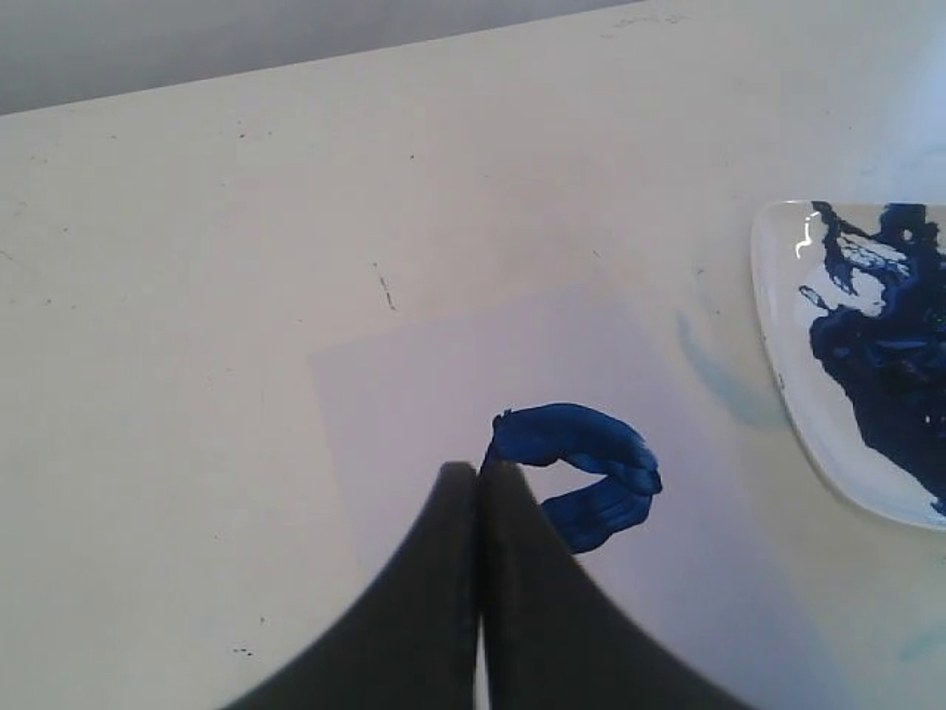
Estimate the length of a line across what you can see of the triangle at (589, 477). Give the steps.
Real span ~ 9.2 cm
Opposite edges: (522, 410), (636, 524)
Apparent span = sqrt((636 - 522)**2 + (524 - 410)**2) = 161 px
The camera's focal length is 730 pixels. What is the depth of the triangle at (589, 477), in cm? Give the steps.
Distance from the camera = focal length * real span / apparent span = 730 * 9.2 / 161 = 41.7 cm
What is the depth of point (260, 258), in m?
0.517
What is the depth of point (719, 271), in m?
0.520
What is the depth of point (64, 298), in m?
0.492
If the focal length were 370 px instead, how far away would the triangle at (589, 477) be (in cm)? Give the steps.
Distance from the camera = focal length * real span / apparent span = 370 * 9.2 / 161 = 21.1 cm
